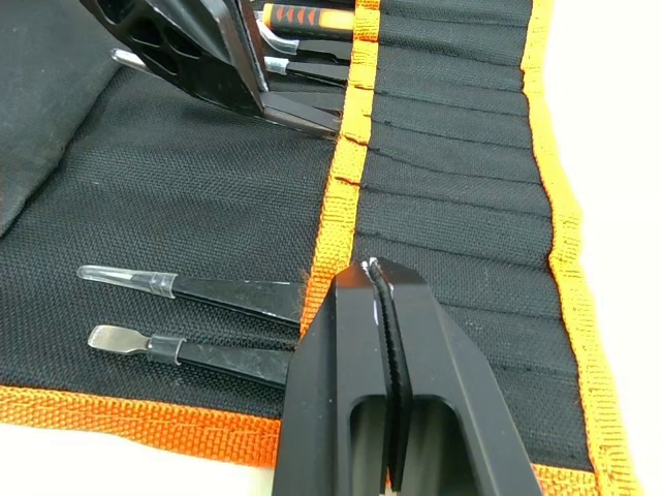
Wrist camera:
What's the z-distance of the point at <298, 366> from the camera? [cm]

6.4 centimeters.

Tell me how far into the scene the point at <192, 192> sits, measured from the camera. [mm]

126 millimeters.

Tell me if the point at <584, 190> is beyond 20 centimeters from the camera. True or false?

False.

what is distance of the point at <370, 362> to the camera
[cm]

6.1 centimeters.

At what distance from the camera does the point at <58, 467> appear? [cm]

9.1 centimeters.

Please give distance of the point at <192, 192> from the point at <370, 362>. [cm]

8.9 centimeters.

